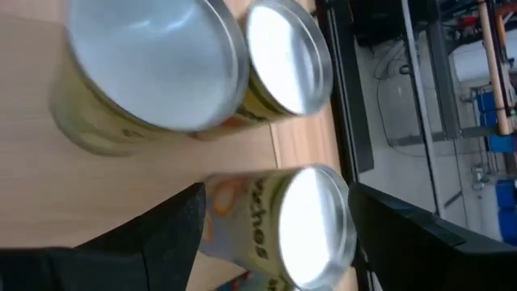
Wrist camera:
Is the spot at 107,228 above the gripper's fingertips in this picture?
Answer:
No.
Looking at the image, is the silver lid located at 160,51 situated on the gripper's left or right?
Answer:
Left, that's it.
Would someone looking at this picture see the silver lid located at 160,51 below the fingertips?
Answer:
No.
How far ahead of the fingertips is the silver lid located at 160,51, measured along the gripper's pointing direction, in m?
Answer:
Close to 0.010 meters.
